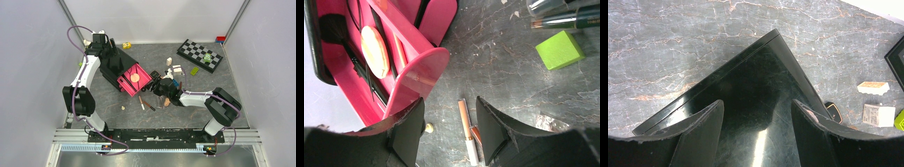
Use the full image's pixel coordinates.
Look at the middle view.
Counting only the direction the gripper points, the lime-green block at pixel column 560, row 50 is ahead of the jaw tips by 18 mm.
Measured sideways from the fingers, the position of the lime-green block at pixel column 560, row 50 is 91 mm right.
